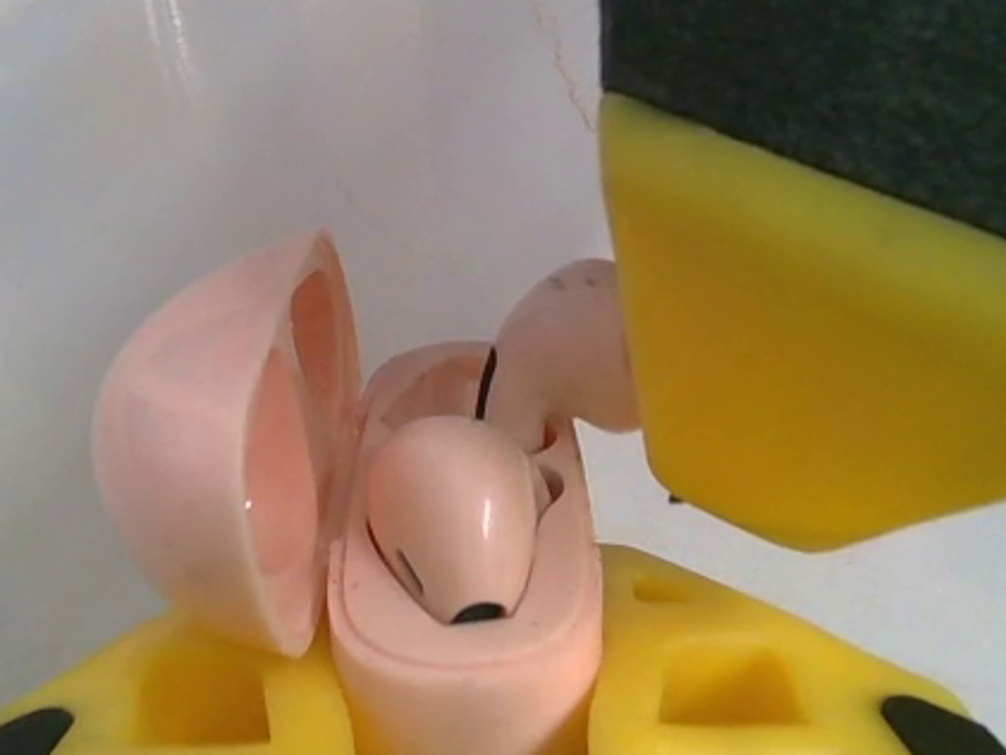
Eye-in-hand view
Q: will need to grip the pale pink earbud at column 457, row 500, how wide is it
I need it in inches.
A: 0.5 inches
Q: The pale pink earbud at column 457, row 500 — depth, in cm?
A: 6.9 centimeters
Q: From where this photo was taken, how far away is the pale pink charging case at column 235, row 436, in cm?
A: 6.2 centimeters
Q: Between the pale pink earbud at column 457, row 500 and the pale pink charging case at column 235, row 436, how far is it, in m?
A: 0.017 meters
